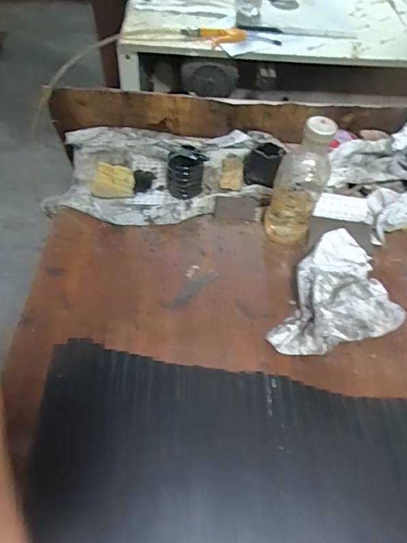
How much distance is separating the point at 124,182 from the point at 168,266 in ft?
0.65

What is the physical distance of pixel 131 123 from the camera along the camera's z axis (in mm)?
879

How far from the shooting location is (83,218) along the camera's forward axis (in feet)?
2.34

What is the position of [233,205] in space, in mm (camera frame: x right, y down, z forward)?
(53, -114, 738)

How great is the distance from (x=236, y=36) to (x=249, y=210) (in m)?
0.60

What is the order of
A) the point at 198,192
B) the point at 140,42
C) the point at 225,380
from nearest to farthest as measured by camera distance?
the point at 225,380 < the point at 198,192 < the point at 140,42

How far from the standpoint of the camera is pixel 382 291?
2.071 feet

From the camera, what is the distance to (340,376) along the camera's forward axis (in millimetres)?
575

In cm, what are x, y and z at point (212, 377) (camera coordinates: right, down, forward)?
(1.0, 12.7, 51.2)

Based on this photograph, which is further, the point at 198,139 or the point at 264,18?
the point at 264,18

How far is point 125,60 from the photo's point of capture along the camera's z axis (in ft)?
3.73

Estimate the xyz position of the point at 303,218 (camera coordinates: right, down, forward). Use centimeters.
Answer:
(15.1, -8.0, 64.8)

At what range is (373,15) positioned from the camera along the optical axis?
4.115 ft

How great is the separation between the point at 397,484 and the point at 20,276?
1.66 metres

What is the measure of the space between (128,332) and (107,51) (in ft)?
2.78

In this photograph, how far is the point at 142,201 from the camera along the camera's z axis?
775mm

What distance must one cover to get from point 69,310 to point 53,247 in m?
0.11

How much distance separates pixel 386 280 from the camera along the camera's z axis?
2.213ft

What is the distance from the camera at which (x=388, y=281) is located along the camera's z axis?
0.67 metres

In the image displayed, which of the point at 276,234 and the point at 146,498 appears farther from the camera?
the point at 276,234

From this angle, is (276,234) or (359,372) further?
(276,234)

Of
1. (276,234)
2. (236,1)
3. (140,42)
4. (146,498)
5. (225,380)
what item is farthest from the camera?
(236,1)

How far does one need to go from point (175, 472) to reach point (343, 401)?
21.2 cm
